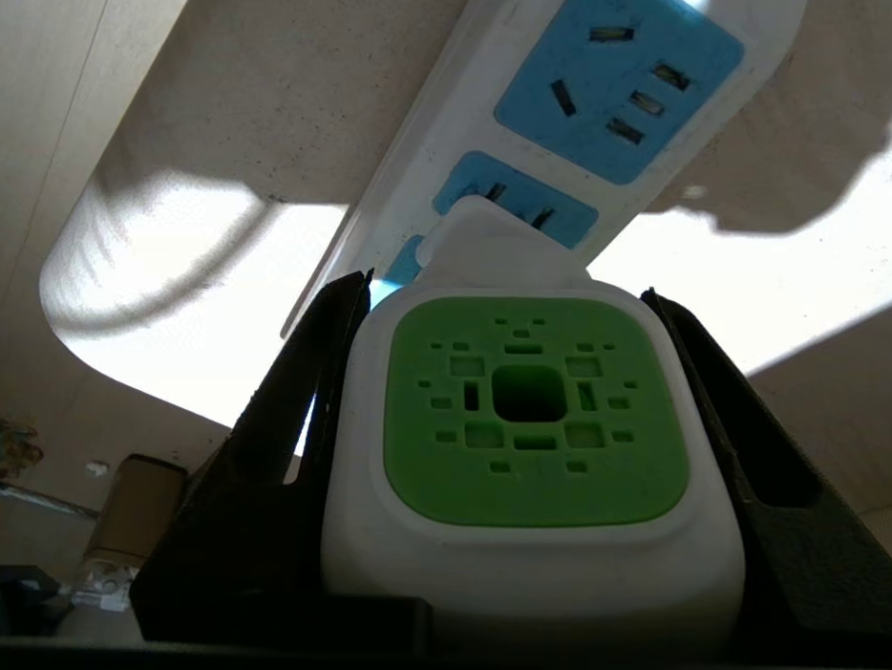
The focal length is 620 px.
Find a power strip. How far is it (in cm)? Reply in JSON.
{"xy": [596, 74], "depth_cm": 13.0}
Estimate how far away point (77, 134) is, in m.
1.018
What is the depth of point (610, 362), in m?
0.083
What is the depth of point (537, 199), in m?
0.151
